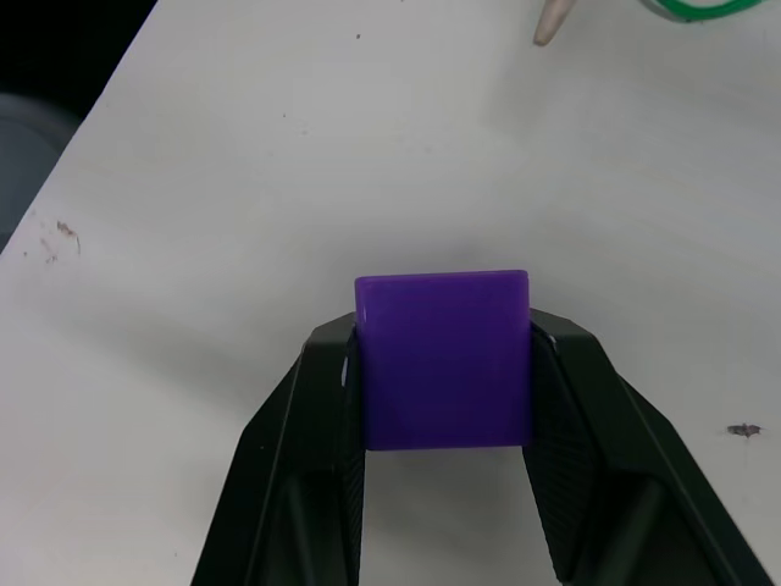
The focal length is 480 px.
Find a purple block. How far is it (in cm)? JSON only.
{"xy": [443, 338], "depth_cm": 7.8}
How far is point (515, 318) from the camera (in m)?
0.079
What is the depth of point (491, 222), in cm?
10.8
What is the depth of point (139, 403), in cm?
10.1
